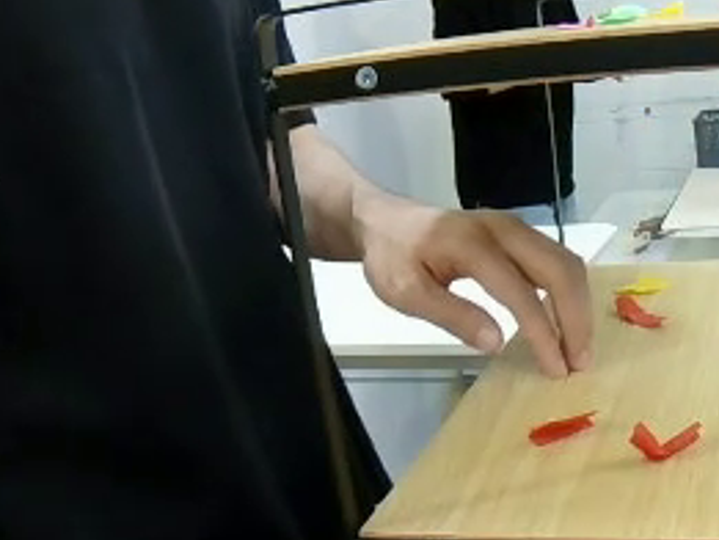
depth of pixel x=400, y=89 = 0.330 m
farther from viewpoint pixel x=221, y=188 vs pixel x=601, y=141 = Pixel x=601, y=141
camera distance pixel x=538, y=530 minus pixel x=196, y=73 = -0.260 m
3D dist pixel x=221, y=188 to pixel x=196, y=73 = 0.075 m
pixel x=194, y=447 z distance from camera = 0.574 m
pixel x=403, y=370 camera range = 1.253 m
